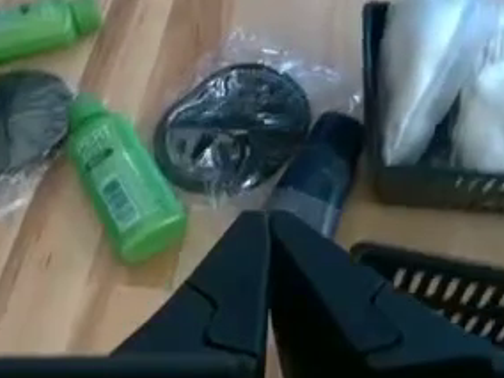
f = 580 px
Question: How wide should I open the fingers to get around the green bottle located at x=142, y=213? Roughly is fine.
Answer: 4 centimetres

